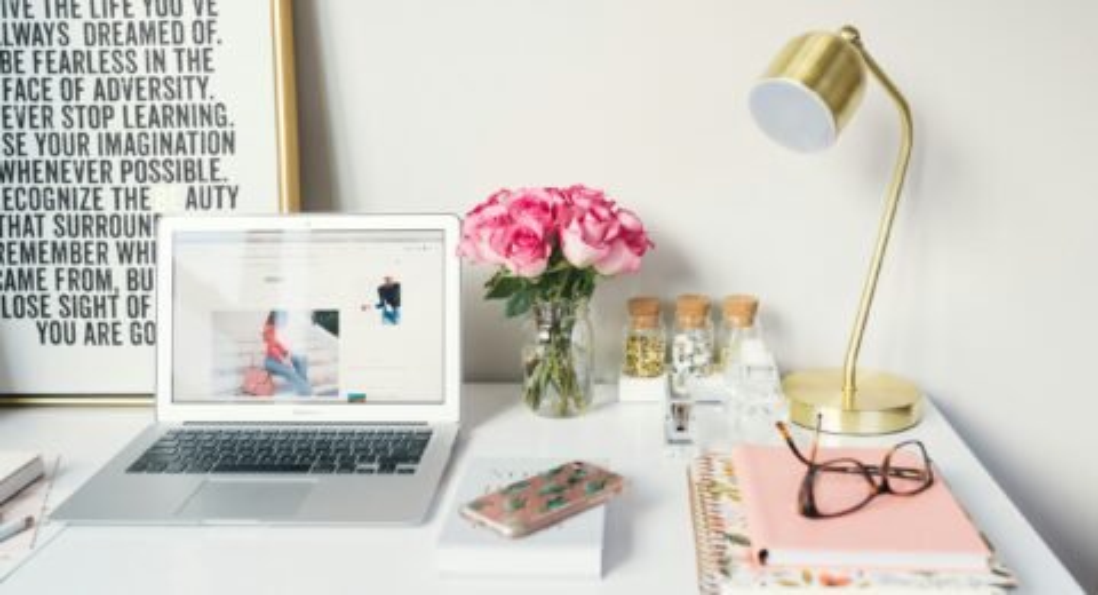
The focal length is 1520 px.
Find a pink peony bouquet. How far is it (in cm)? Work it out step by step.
Location: (552, 243)
Opposite edges: (458, 248), (648, 239)
Size in the image = sqrt((648 - 458)^2 + (248 - 239)^2) = 190 px
True size: about 18.6 cm
Distance from the camera = focal length * true size / size in the image = 1520 * 18.6 / 190 = 148.8 cm
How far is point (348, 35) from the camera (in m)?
1.613
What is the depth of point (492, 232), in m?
1.472
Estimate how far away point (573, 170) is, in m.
1.634
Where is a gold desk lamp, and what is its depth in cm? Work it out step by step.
Location: (815, 127)
Opposite edges: (815, 35), (861, 433)
Size in the image = sqrt((861 - 815)^2 + (433 - 35)^2) = 401 px
True size: about 37.8 cm
Distance from the camera = focal length * true size / size in the image = 1520 * 37.8 / 401 = 143.3 cm
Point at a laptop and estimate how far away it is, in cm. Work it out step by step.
Location: (296, 376)
Opposite edges: (76, 522), (456, 243)
Size in the image = sqrt((456 - 76)^2 + (522 - 243)^2) = 471 px
True size: about 47.2 cm
Distance from the camera = focal length * true size / size in the image = 1520 * 47.2 / 471 = 152.3 cm
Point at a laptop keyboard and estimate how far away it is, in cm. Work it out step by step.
Location: (284, 451)
Opposite edges: (126, 470), (426, 447)
Size in the image = sqrt((426 - 126)^2 + (470 - 447)^2) = 301 px
True size: about 28.6 cm
Distance from the camera = focal length * true size / size in the image = 1520 * 28.6 / 301 = 144.4 cm
